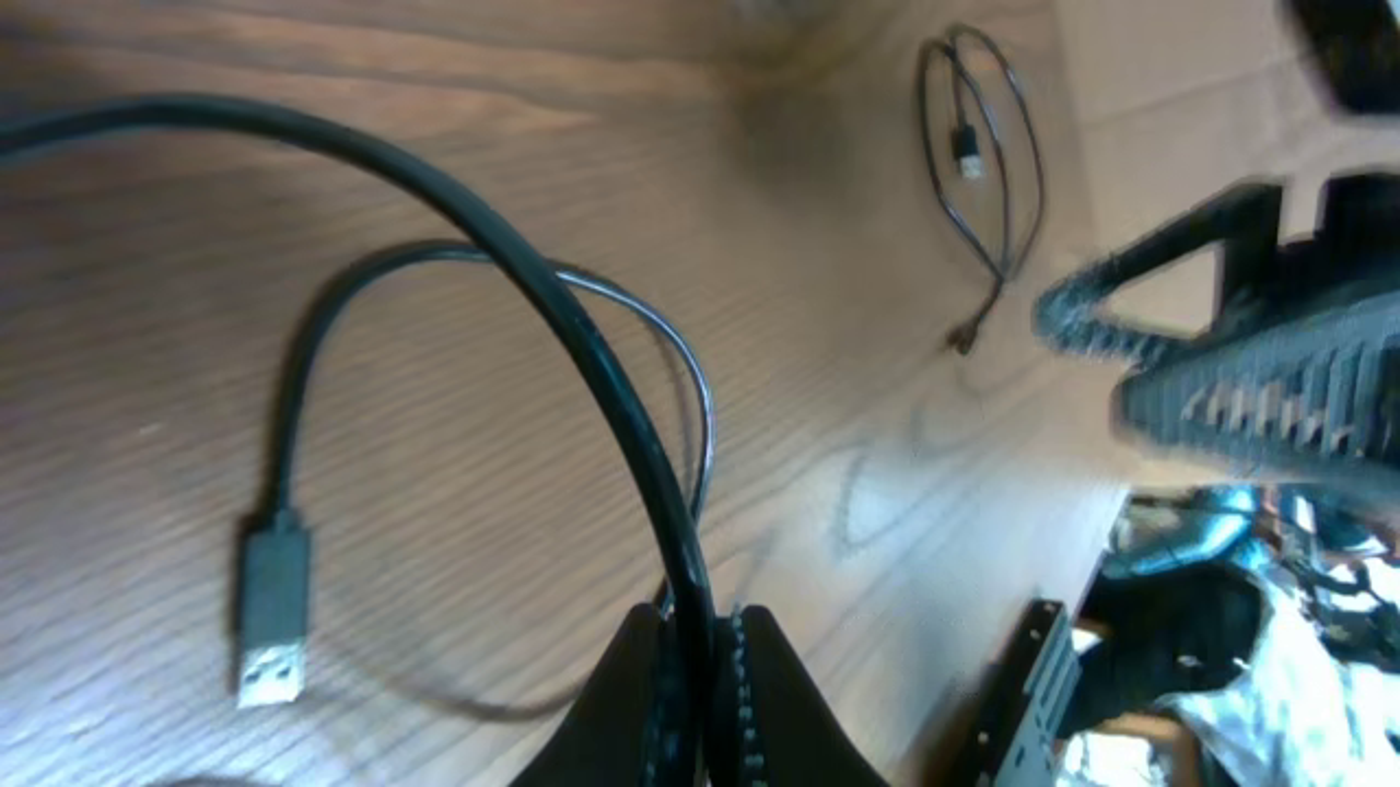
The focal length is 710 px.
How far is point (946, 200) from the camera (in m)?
0.476
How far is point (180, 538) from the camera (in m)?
0.158
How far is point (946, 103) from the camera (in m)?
0.486
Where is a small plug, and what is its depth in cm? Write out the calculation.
Location: (274, 576)
Endpoints: (269, 702), (278, 512)
Apparent size = √((278 − 269)² + (702 − 512)²) = 190 px
Physical size ≈ 4.5 cm
Depth = focal length × physical size / apparent size = 710 × 4.5 / 190 = 16.8 cm
